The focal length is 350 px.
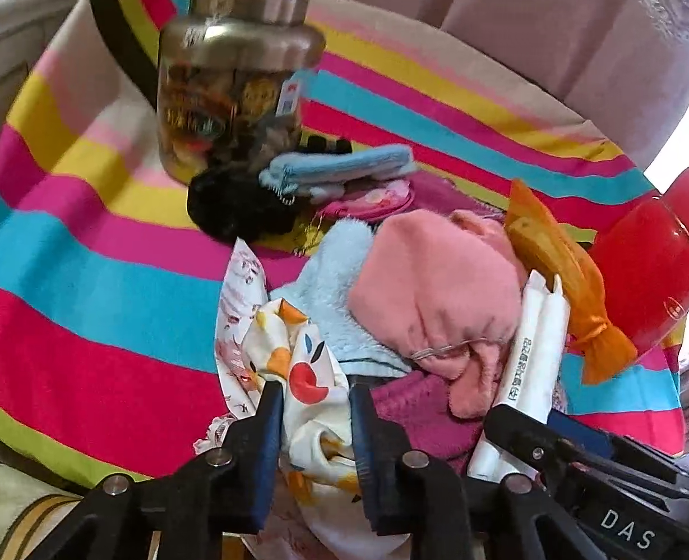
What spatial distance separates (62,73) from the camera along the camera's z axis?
6.69 inches

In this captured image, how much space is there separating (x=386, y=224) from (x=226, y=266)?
117 millimetres

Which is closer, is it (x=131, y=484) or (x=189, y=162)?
(x=131, y=484)

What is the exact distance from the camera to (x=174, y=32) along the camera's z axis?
0.578 ft

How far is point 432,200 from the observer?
12.25 inches

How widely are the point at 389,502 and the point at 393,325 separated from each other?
105mm

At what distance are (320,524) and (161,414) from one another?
0.352 feet

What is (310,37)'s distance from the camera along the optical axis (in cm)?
21.3

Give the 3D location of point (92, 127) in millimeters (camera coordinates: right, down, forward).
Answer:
(-211, -137, 218)

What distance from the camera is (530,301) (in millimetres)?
189

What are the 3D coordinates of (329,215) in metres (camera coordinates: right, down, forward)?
(-0.010, -0.047, 0.251)

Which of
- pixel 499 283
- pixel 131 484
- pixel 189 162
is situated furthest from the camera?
pixel 189 162

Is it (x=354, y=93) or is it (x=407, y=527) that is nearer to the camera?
(x=407, y=527)

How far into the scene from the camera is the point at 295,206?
9.87 inches

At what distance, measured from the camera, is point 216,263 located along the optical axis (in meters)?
0.23

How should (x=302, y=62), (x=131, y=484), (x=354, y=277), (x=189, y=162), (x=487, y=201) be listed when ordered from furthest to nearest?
(x=487, y=201), (x=189, y=162), (x=302, y=62), (x=354, y=277), (x=131, y=484)

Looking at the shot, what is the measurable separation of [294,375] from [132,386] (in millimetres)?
110

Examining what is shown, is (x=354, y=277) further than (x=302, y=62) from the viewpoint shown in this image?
No

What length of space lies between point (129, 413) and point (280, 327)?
106 mm

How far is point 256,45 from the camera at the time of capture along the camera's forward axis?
7.42 inches

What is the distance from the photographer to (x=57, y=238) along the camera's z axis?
0.559ft

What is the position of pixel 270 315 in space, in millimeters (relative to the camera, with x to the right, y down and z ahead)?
(-27, 13, 124)

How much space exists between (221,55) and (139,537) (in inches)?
9.92
